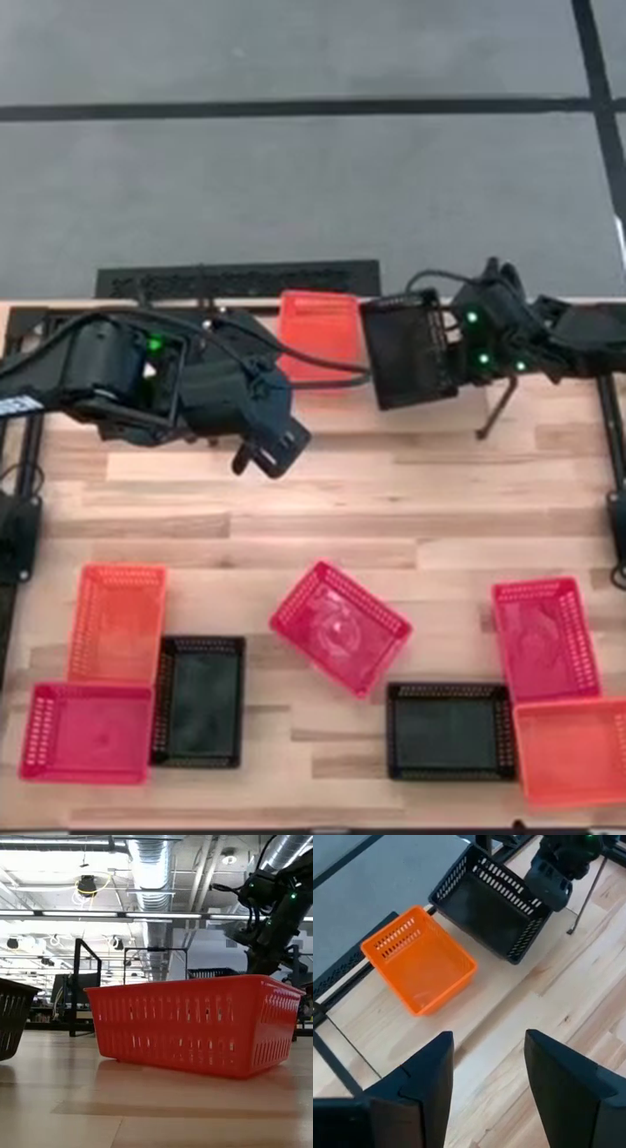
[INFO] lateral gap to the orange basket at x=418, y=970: Left by 8.6 cm
